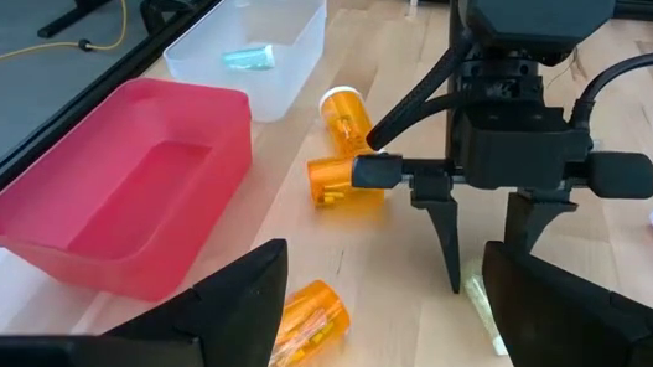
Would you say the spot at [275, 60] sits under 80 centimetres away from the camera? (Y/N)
Y
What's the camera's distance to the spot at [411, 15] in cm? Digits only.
63.4
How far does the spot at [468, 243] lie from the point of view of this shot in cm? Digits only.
32.2
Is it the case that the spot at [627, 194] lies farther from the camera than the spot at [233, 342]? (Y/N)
Y
